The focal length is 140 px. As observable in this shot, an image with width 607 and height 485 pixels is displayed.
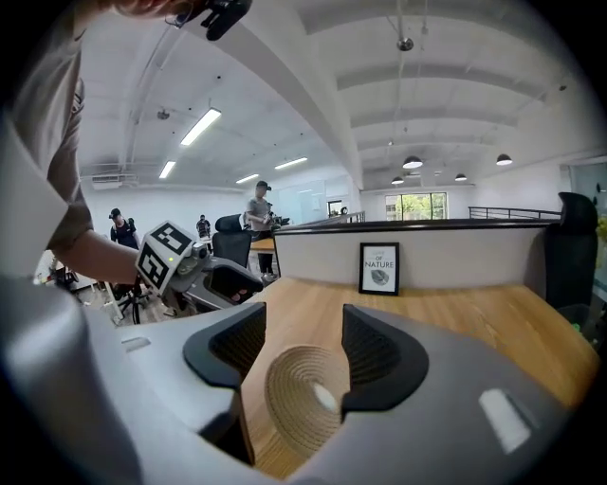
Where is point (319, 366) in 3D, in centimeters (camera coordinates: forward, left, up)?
(21.5, -3.1, -24.2)

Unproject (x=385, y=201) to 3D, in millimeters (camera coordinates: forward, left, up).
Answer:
(5724, -3659, 1621)

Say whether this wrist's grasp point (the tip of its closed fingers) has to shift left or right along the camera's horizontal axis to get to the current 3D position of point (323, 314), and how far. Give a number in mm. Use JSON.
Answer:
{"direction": "right", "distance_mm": 78}

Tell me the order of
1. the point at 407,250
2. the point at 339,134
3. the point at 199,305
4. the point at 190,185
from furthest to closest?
the point at 190,185, the point at 339,134, the point at 407,250, the point at 199,305

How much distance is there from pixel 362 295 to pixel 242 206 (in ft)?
24.379

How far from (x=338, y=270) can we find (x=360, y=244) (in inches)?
6.31

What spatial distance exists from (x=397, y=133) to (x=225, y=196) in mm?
7320

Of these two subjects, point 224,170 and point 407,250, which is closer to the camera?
point 407,250

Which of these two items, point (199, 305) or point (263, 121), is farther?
point (263, 121)

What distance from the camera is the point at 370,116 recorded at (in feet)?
9.908

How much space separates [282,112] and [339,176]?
301.8 cm

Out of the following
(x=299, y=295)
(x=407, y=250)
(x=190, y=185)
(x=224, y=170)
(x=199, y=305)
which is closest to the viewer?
(x=199, y=305)

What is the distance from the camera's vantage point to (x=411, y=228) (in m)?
0.468

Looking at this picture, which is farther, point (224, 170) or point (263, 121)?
point (224, 170)

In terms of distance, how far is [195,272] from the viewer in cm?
19.3

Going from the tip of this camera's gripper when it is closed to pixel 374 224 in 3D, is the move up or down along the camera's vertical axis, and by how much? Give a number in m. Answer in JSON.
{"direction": "up", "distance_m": 0.108}

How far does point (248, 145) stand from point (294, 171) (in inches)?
82.69

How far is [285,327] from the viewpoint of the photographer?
399 mm

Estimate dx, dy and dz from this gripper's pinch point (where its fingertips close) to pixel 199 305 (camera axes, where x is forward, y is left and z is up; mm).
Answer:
(59, 138, -43)

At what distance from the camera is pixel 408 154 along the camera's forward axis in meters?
4.565

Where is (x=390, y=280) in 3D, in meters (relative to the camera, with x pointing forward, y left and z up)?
(0.480, -0.330, -0.162)

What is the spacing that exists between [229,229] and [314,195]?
4.678m

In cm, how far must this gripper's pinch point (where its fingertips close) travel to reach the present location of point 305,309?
42.8

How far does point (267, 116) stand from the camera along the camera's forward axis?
9.777 ft

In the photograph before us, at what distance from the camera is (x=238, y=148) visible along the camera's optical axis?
4320 mm

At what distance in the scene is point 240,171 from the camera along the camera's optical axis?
20.641 ft

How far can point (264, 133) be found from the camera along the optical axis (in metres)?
3.714
